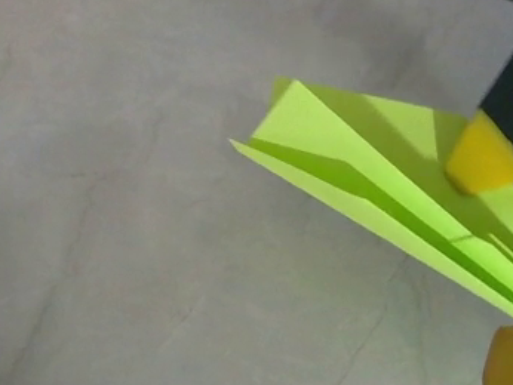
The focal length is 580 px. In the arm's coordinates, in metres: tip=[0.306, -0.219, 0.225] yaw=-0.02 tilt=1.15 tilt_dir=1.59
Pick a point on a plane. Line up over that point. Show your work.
Plane: pixel (387, 193)
Where the gripper would land: below the picture
Error right in the picture ~ 0.077 m
Error up in the picture ~ 0.111 m
Picture right, in the arm's axes = (cos(yaw), sin(yaw)) = (cos(-0.02), sin(-0.02)) = (1.000, -0.020)
Picture up, in the arm's axes = (-sin(yaw), cos(yaw)) = (0.020, 1.000)
Move = error right * picture right + error up * picture up = 0.077 * (1.000, -0.020) + 0.111 * (0.020, 1.000) = (0.079, 0.109) m
New position = tip + move = (0.306, -0.219) + (0.079, 0.109) = (0.385, -0.110) m
Length of the move = sqrt(0.079**2 + 0.109**2) = 0.135 m
Lined up before the move (within 0.02 m)? 0.135 >= 0.02, so no
